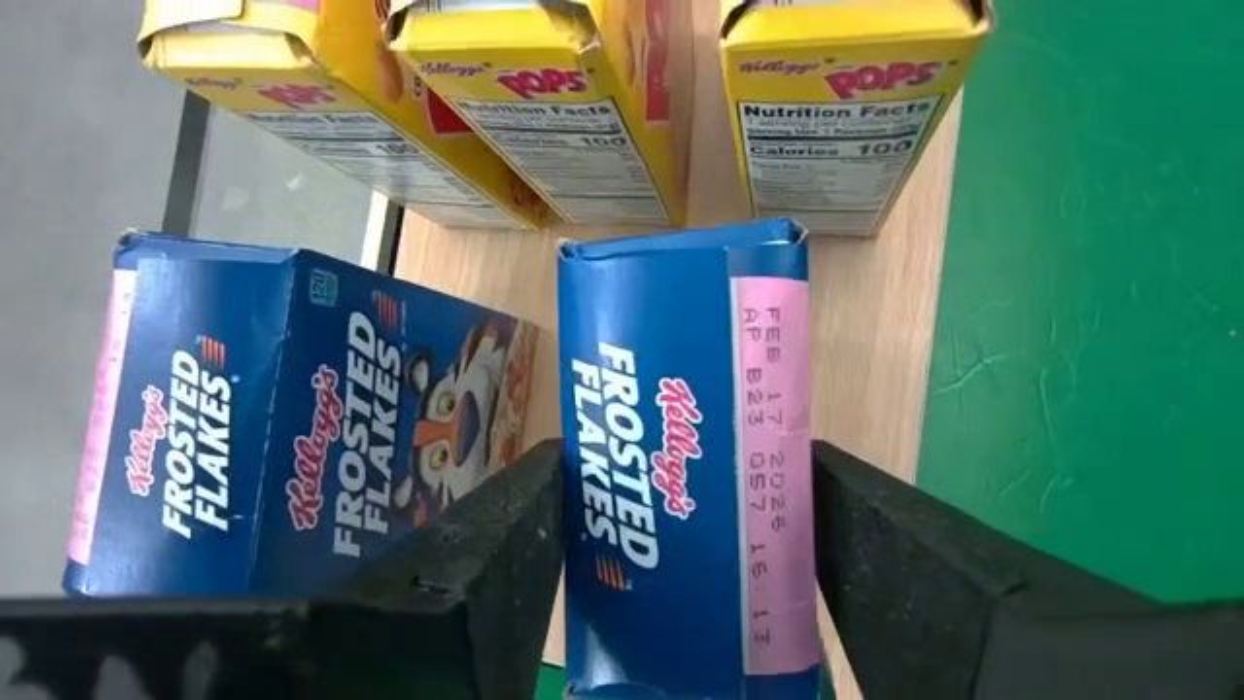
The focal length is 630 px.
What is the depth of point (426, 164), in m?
0.17
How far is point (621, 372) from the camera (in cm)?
9.3
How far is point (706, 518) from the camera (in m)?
0.09
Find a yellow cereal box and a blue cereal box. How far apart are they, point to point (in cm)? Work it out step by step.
Yellow cereal box: pixel (554, 70), depth ~ 11.4 cm
Blue cereal box: pixel (681, 302), depth ~ 9.0 cm
Offset in the image plane ~ 4.9 cm
Depth offset = 11.4 - 9.0 = 2.4 cm
Distance = sqrt(offset in the image plane**2 + depth offset**2) = sqrt(4.9**2 + 2.4**2) = 5.5 cm
